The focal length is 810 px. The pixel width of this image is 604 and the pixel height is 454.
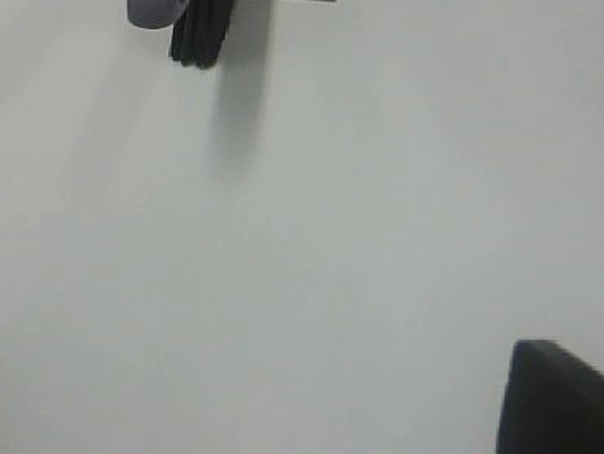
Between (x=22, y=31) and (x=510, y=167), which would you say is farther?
(x=22, y=31)

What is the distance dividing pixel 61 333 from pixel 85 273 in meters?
0.040

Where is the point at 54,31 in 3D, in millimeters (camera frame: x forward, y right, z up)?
(585, -182, 143)

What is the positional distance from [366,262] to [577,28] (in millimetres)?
291

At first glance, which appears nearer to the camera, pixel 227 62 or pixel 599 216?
pixel 599 216

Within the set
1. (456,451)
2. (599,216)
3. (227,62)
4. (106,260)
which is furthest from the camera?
(227,62)

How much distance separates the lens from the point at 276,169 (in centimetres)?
50.7

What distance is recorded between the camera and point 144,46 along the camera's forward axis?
0.581 m

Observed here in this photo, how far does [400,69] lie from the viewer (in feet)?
1.909

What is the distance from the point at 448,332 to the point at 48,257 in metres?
0.221

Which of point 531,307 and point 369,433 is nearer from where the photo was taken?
point 369,433

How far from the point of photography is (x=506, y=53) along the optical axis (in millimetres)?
602

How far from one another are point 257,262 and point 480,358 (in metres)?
0.128

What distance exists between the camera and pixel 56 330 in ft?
1.374

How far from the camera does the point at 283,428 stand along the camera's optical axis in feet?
1.292

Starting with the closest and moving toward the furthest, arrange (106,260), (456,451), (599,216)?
(456,451) → (106,260) → (599,216)

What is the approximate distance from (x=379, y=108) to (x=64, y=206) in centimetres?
21.9

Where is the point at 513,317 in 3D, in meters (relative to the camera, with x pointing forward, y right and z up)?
(0.446, 0.112, -0.048)

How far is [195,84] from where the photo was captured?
0.556 m

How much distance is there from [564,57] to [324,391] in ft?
1.090

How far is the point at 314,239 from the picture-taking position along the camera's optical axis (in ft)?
1.548

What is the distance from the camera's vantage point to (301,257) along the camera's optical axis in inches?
18.19

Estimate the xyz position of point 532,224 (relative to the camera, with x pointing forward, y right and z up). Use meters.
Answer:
(0.491, 0.135, 0.002)
